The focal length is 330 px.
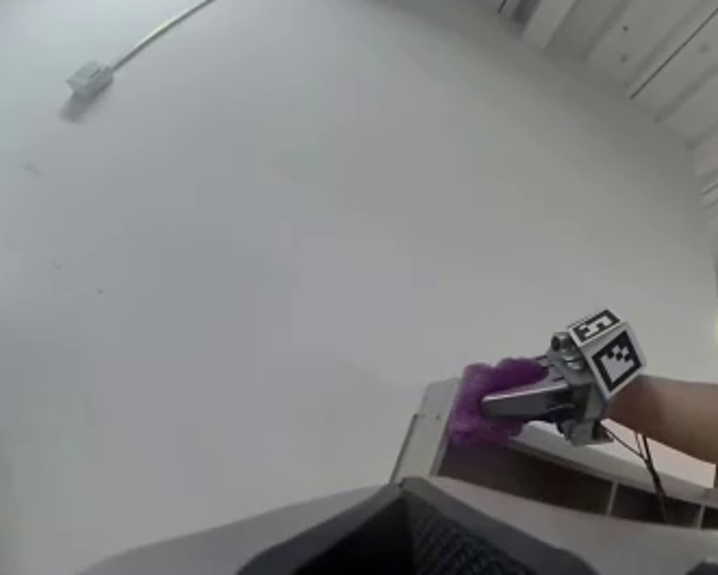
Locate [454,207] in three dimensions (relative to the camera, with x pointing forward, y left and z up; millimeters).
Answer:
(676, -201, 174)

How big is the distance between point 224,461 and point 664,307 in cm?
113.1

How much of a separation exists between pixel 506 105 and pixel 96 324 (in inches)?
43.90

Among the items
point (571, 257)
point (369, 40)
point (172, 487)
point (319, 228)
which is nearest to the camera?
point (172, 487)

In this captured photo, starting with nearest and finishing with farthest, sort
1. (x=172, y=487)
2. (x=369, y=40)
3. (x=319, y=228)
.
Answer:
1. (x=172, y=487)
2. (x=319, y=228)
3. (x=369, y=40)

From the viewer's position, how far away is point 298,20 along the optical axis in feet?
2.738

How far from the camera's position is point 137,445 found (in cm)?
42.3

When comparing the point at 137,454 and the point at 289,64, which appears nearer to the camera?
the point at 137,454

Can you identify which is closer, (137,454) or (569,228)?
(137,454)

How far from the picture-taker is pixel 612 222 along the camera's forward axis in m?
0.775

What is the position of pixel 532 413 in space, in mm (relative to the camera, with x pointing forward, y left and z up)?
(319, -193, -138)

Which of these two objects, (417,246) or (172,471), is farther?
(417,246)

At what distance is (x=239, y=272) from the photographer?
0.550 metres

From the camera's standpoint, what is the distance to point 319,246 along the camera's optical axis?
23.29 inches

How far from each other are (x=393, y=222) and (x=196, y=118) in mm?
492

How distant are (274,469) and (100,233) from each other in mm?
525

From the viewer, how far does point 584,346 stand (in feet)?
1.005

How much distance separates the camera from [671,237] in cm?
83.4

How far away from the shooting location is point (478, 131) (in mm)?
779

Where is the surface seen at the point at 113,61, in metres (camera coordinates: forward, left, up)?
(0.678, 0.648, 0.610)

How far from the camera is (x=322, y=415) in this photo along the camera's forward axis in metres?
0.489

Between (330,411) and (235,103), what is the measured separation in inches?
27.06

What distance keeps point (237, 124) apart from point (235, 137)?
3.9 cm
